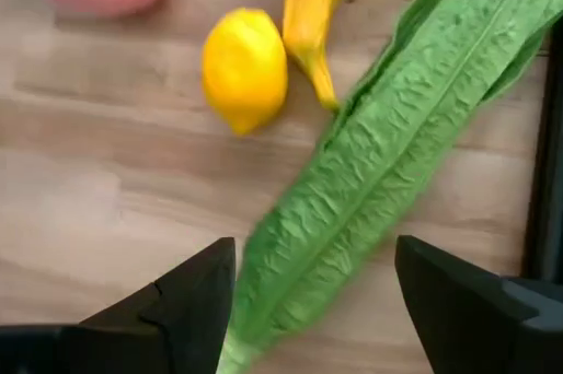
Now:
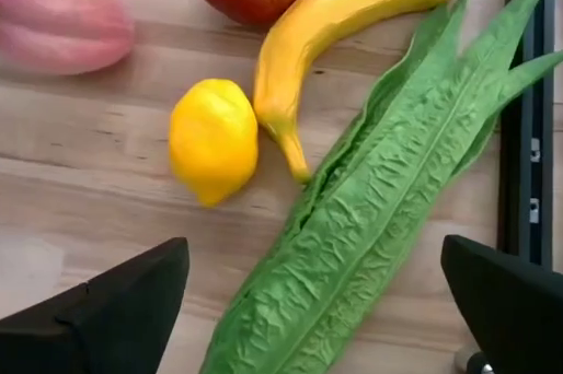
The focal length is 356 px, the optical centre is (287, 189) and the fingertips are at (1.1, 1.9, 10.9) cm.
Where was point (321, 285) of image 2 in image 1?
[341, 203]
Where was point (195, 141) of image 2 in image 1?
[225, 72]
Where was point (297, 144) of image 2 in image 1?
[325, 73]
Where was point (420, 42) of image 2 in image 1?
out of view
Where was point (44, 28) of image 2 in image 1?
out of view
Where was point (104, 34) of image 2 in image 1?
out of view
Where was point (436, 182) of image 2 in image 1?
[464, 104]
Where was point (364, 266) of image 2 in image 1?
[384, 185]
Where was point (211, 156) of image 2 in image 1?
[241, 85]
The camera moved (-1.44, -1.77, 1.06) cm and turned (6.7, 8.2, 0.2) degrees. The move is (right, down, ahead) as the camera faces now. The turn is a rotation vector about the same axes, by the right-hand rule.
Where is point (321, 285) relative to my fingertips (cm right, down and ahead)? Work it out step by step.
Match in image 1: (341, 203)
Lens distortion: small
Without the rotation = (341, 203) rotated by (-6.7, -8.2, -0.2) degrees = (290, 245)
Shift in y = 245 − 285 = -40 px
Pixels from centre = 245 − 189 = 56 px
Depth = (focal length × move down − pixels from centre × move ahead) / shift = (356 × (-1.77) − 56 × 1.06) / (-40) = (-630.12 − 59.36) / (-40) = -689.48 / (-40) = 17.2 cm
Right of the camera = (x − centre x) × depth / focal length = (321 − 287) × 17.2 / 356 = 1.6 cm
Down from the camera = (y − centre y) × depth / focal length = (285 − 189) × 17.2 / 356 = 4.6 cm
Offset = (right, down, depth) − fingertips = (1.6, 4.6, 17.2) − (1.1, 1.9, 10.9) = (0.5, 2.7, 6.3) cm
Would the fingertips close on that exact spot? no
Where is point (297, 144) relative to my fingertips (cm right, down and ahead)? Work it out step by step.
Match in image 1: (325, 73)
Lens distortion: small
Without the rotation = (325, 73) rotated by (-6.7, -8.2, -0.2) degrees = (273, 118)
Shift in y = 118 − 144 = -26 px
Pixels from centre = 118 − 189 = -71 px
Depth = (focal length × move down − pixels from centre × move ahead) / shift = (356 × (-1.77) − (-71) × 1.06) / (-26) = (-630.12 − (-75.26)) / (-26) = -554.86 / (-26) = 21.3 cm
Right of the camera = (x − centre x) × depth / focal length = (297 − 287) × 21.3 / 356 = 0.6 cm
Down from the camera = (y − centre y) × depth / focal length = (144 − 189) × 21.3 / 356 = -2.7 cm
Offset = (right, down, depth) − fingertips = (0.6, -2.7, 21.3) − (1.1, 1.9, 10.9) = (-0.5, -4.6, 10.4) cm
Would the fingertips close on that exact spot? no
